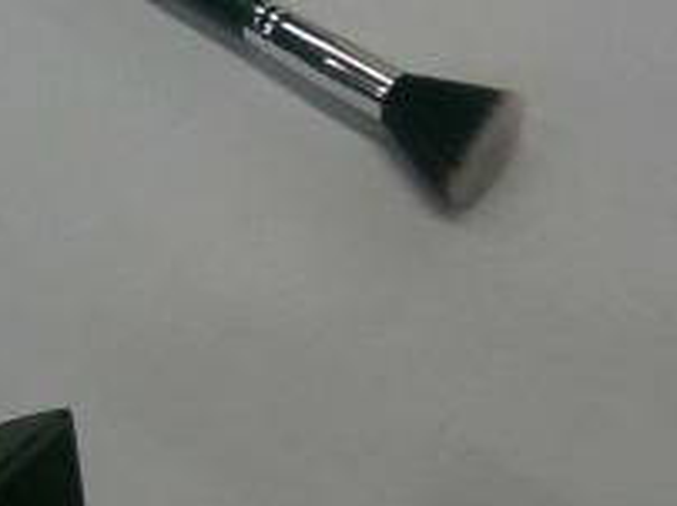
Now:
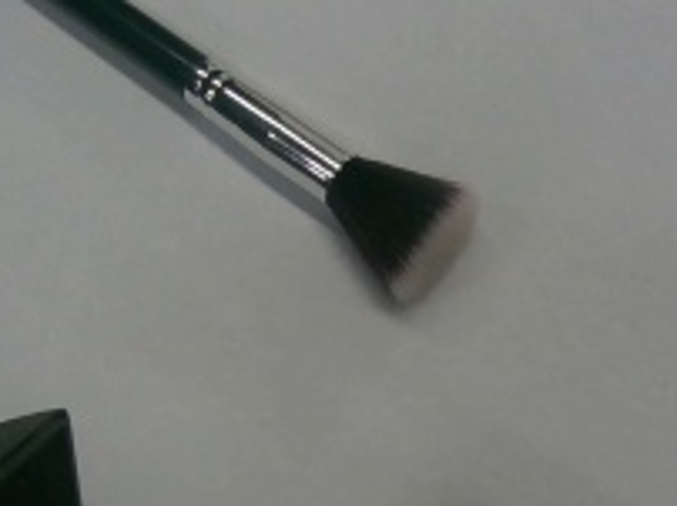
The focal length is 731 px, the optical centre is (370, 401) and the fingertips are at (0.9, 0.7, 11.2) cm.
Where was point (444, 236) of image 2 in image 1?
[499, 130]
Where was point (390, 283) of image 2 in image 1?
[447, 182]
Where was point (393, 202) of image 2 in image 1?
[448, 105]
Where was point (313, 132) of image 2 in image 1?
[366, 53]
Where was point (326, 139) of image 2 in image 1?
[378, 64]
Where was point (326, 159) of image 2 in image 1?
[380, 76]
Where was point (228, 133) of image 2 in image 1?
[285, 64]
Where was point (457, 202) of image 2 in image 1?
[509, 102]
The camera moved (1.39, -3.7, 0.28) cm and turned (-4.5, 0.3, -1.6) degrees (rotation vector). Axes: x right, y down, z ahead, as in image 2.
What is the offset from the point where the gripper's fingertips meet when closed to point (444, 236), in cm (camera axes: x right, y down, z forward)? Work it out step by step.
Match in image 1: (499, 130)
Lens distortion: small
Corrected for the turn = (499, 130) rotated by (4.5, -0.3, 1.6) degrees = (508, 67)
Disparity in y = 67 - 236 = -169 px
Pixels from centre = 67 - 401 = -334 px
Depth = (focal length * move down - pixels from centre * move ahead) / disparity = (731 * (-3.7) - (-334) * 0.28) / (-169) = (-2704.7 - (-93.52)) / (-169) = -2611.18 / (-169) = 15.5 cm
Right of the camera = (x - centre x) * depth / focal length = (444 - 370) * 15.5 / 731 = 1.6 cm
Down from the camera = (y - centre y) * depth / focal length = (236 - 401) * 15.5 / 731 = -3.5 cm
From the fingertips = (right, down, depth) - fingertips = (1.6, -3.5, 15.5) - (0.9, 0.7, 11.2) = (0.7, -4.2, 4.3) cm
If I closed now, would that point be between the fingertips? no
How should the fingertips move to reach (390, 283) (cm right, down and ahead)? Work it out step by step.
Match in image 1: (447, 182)
Lens distortion: small
Corrected for the turn = (447, 182) rotated by (4.5, -0.3, 1.6) degrees = (452, 120)
Disparity in y = 120 - 283 = -163 px
Pixels from centre = 120 - 401 = -281 px
Depth = (focal length * move down - pixels from centre * move ahead) / disparity = (731 * (-3.7) - (-281) * 0.28) / (-163) = (-2704.7 - (-78.68)) / (-163) = -2626.02 / (-163) = 16.1 cm
Right of the camera = (x - centre x) * depth / focal length = (390 - 370) * 16.1 / 731 = 0.4 cm
Down from the camera = (y - centre y) * depth / focal length = (283 - 401) * 16.1 / 731 = -2.6 cm
From the fingertips = (right, down, depth) - fingertips = (0.4, -2.6, 16.1) - (0.9, 0.7, 11.2) = (-0.5, -3.3, 4.9) cm
If I closed now, would that point be between the fingertips? no
